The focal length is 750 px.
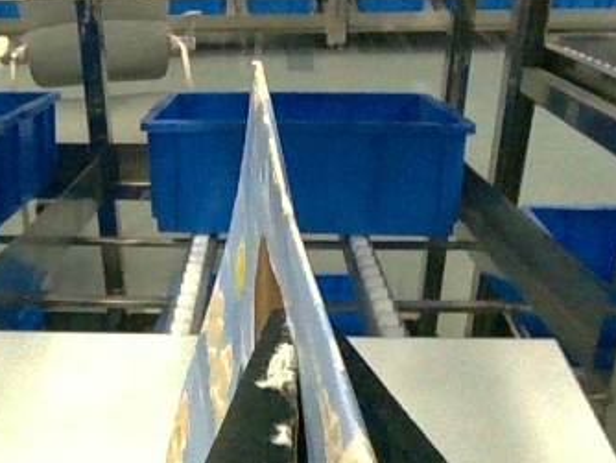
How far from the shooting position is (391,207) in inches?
42.84

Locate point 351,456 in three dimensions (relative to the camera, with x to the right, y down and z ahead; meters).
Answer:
(0.004, 0.022, 0.075)

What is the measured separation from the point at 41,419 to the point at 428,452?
0.569 metres

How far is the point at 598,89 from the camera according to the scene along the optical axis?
1072 mm

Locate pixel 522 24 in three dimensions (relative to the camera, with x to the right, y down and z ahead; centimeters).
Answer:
(34.0, -33.0, 119.8)

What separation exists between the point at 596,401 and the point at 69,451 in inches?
19.19

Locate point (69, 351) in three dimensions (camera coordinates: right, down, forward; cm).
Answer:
(-21.0, 10.6, 64.9)

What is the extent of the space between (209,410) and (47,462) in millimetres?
432

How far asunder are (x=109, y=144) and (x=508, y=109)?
69.7cm

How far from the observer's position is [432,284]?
1465 millimetres

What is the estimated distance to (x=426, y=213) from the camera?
109.3cm

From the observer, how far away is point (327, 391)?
3.23 inches

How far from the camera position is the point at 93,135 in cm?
130.8

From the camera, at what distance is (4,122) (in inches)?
40.18

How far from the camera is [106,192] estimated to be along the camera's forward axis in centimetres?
134.9

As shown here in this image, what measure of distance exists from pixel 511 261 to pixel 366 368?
1000 millimetres

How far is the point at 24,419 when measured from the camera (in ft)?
1.908
